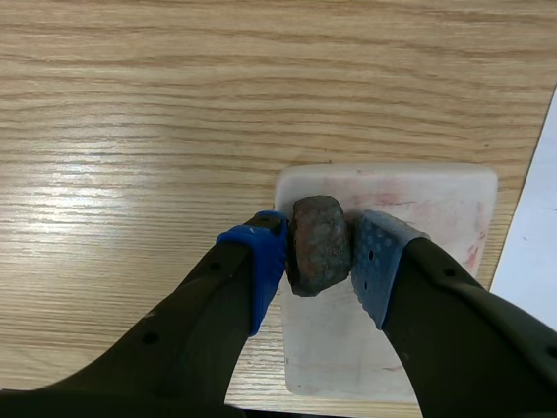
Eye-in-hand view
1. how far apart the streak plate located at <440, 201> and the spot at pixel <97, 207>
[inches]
4.4 in.
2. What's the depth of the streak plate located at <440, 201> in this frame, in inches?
4.3 in.
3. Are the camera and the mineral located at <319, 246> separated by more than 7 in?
Nope.
